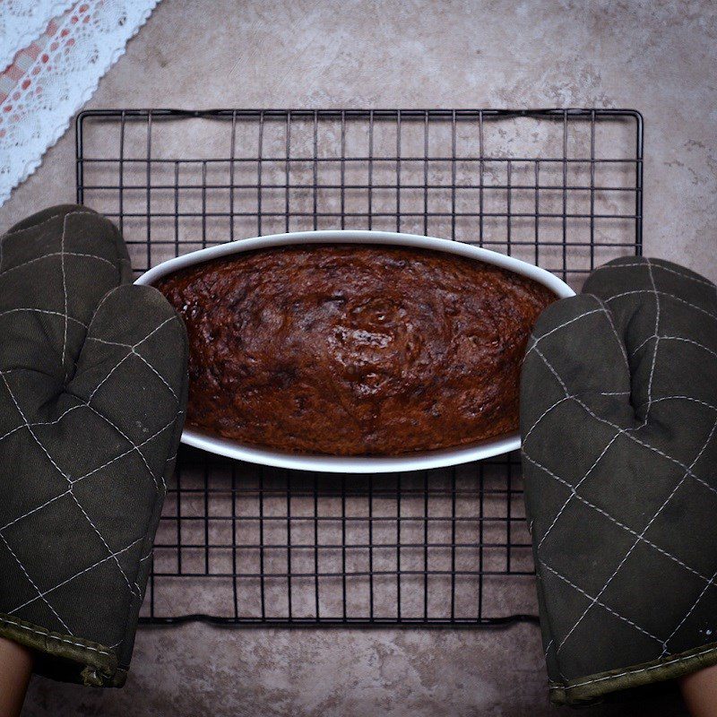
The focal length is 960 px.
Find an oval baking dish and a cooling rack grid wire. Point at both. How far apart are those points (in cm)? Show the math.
Oval baking dish: pixel (354, 460), depth ≈ 62.3 cm
Cooling rack grid wire: pixel (385, 189), depth ≈ 67.7 cm
Difference across the image ≈ 18.6 cm
Depth difference = 67.7 − 62.3 = 5.4 cm
Total distance = √(difference across the image² + depth difference²) = √(18.6² + 5.4²) = 19.4 cm
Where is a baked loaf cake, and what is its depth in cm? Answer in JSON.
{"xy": [354, 347], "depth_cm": 60.1}
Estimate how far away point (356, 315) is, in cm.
60.5
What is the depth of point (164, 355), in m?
0.594
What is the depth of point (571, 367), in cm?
58.8
